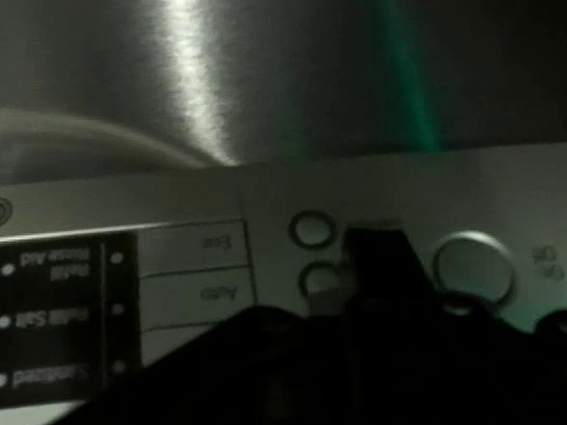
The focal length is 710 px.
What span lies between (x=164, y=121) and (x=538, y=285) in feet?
0.437

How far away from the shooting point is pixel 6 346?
17.2 centimetres

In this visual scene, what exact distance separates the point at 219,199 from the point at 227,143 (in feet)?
0.161

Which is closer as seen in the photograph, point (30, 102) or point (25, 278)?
point (25, 278)

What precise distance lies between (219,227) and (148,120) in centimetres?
7.3

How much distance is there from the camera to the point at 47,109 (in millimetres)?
249

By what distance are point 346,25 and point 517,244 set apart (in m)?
0.130

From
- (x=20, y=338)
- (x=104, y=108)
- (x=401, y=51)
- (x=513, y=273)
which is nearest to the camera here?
(x=20, y=338)

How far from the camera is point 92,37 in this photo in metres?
0.277

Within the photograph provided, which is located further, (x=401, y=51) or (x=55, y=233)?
(x=401, y=51)

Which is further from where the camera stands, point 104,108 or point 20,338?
point 104,108

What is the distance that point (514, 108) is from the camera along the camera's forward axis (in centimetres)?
26.0

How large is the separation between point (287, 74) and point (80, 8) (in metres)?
0.095

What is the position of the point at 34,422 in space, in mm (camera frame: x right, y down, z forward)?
(-58, 49, 163)

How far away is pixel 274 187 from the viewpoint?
0.202m

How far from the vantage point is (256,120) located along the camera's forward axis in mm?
251

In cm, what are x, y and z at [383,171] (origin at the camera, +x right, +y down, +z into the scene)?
(2.9, -1.2, 20.8)

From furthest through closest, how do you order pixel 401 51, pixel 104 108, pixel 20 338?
pixel 401 51
pixel 104 108
pixel 20 338

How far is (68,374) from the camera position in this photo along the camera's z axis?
170 millimetres

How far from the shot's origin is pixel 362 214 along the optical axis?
0.199 m

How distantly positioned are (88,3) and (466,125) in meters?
0.161

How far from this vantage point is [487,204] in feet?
0.671

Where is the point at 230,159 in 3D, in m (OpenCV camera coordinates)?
(-0.018, -0.018, 0.238)
